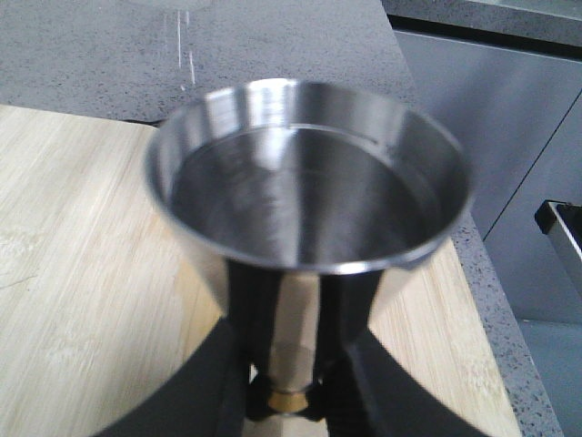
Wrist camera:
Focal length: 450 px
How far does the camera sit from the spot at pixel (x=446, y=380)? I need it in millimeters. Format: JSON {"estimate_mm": 190}
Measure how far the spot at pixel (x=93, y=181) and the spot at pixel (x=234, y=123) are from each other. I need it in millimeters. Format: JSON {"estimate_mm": 195}
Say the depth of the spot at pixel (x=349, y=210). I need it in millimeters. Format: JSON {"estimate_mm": 83}
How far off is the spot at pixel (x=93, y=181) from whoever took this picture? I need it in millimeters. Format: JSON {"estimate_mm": 244}
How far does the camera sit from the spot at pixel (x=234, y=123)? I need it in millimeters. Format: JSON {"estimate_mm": 75}
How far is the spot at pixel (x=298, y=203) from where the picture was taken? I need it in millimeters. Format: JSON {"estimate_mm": 82}
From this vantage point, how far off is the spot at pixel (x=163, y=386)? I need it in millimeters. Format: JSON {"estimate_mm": 71}
